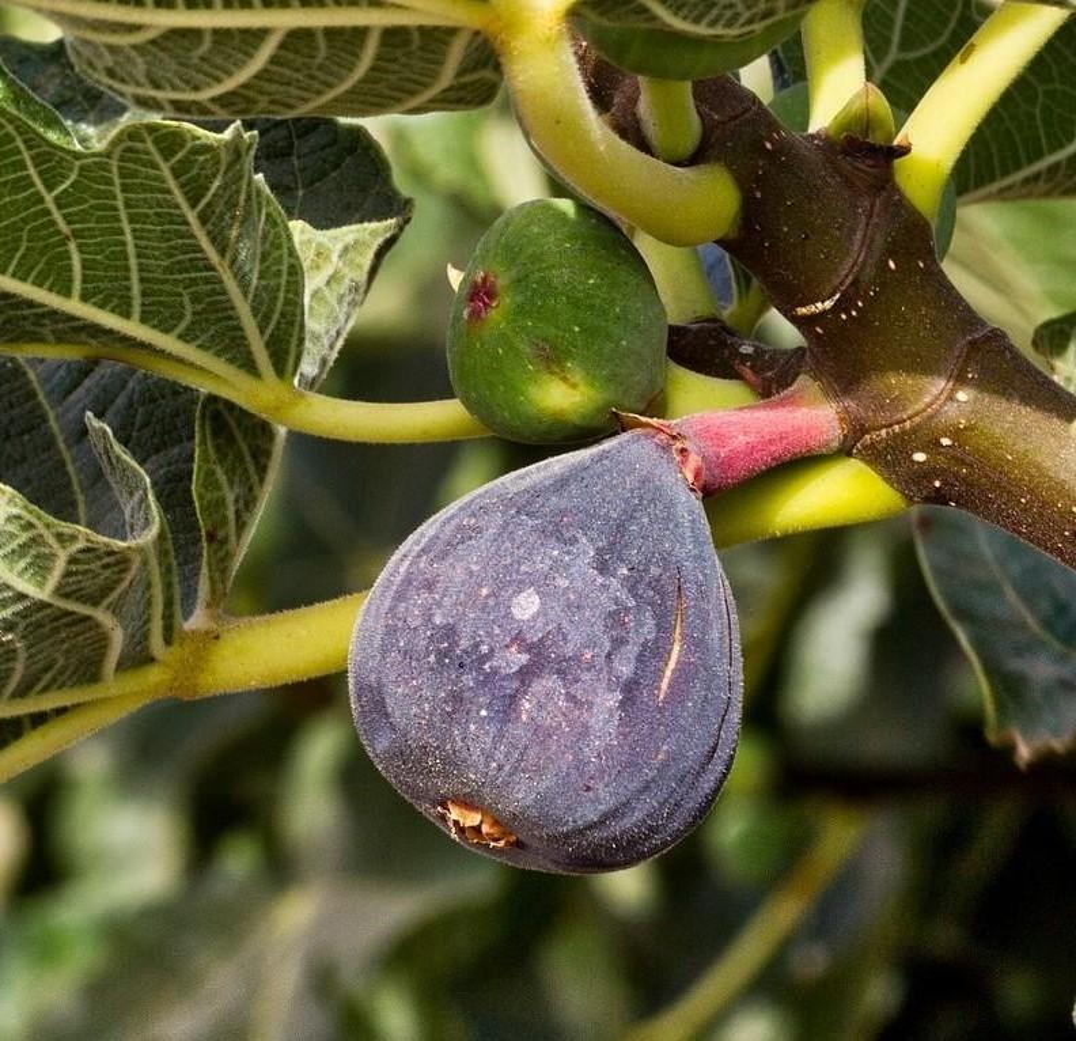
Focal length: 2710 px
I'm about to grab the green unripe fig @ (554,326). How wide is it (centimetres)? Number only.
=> 2.8
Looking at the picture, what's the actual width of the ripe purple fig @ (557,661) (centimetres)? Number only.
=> 4.6
